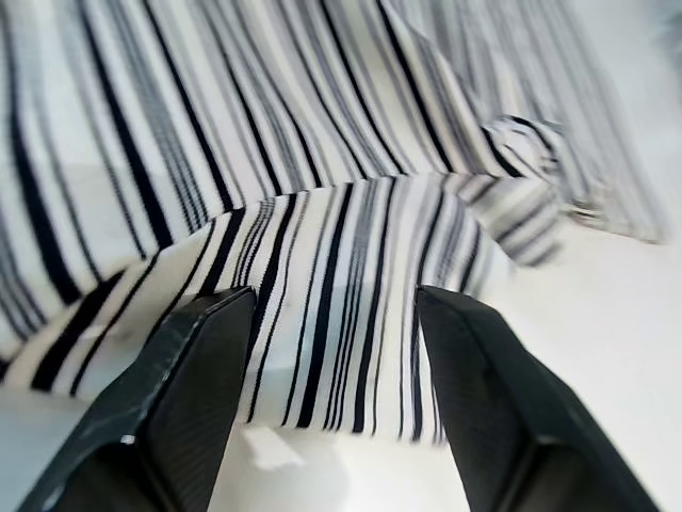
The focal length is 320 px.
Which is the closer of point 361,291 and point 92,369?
point 92,369

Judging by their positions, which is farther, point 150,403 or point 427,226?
point 427,226

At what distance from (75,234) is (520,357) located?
10.0cm

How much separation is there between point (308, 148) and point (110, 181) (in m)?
0.063

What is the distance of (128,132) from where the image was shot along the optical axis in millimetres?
85

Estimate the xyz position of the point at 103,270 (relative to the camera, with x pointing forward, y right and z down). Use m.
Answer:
(0.078, -0.057, -0.001)

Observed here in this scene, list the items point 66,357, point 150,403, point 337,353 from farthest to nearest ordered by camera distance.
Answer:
point 337,353
point 66,357
point 150,403

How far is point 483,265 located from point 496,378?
93mm

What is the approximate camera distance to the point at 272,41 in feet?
0.382

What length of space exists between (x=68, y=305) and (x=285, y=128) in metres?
0.083

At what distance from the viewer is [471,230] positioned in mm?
143

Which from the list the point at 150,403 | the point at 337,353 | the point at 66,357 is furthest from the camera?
the point at 337,353

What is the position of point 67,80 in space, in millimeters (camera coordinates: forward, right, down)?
(79, -68, -49)

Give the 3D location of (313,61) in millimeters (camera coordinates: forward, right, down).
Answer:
(124, -10, -82)

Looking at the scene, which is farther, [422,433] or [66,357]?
[422,433]

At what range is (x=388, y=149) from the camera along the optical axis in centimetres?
13.5

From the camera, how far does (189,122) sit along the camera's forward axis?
0.315 feet

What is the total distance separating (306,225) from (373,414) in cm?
7.1

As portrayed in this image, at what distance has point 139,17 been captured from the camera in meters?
0.092

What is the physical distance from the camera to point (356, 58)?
133 millimetres

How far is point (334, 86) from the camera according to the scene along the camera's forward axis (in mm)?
127

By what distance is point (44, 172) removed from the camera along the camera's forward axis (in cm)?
7.4
